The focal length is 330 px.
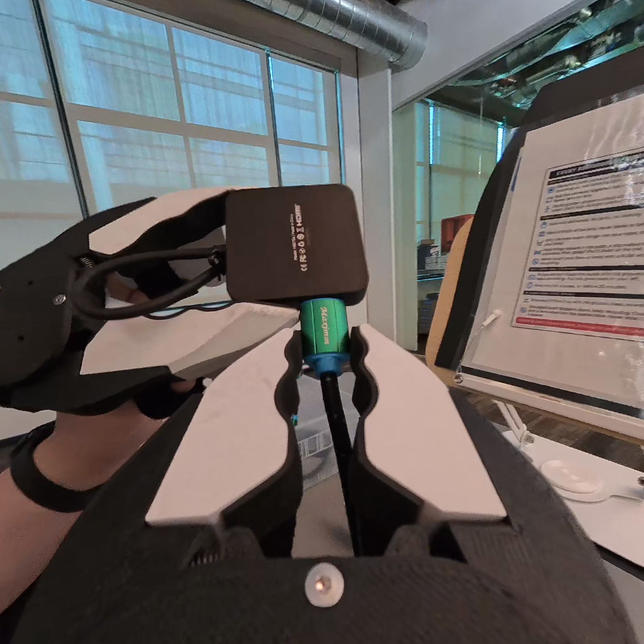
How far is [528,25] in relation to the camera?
7.762 ft

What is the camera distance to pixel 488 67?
11.027 feet

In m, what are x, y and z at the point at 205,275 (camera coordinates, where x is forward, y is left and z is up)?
(0.153, 0.052, 0.019)

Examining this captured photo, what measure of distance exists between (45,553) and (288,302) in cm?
28.3

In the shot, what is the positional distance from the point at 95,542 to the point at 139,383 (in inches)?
3.26

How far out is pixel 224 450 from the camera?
7.5 centimetres

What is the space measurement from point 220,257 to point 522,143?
0.432 meters

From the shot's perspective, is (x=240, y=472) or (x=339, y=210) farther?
(x=339, y=210)

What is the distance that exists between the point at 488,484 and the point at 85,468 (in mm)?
231

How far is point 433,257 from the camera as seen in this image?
3.765m

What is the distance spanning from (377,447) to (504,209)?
437 millimetres

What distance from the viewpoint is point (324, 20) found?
2563 mm

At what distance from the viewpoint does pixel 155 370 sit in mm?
133

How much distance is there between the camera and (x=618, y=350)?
11.74 inches

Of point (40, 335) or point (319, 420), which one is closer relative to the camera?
point (40, 335)

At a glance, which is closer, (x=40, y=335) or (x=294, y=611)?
(x=294, y=611)

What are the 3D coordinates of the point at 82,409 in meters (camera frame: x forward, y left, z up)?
(0.135, 0.097, -0.036)

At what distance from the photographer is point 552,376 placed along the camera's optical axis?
334mm

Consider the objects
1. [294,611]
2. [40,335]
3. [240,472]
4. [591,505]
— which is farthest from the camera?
[591,505]

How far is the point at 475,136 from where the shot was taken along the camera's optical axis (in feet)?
15.594

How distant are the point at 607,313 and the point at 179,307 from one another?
9.241ft

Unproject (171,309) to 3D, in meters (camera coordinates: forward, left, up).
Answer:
(2.521, 1.112, 0.073)

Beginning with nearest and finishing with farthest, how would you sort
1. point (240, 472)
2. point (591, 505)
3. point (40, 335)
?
point (240, 472)
point (40, 335)
point (591, 505)
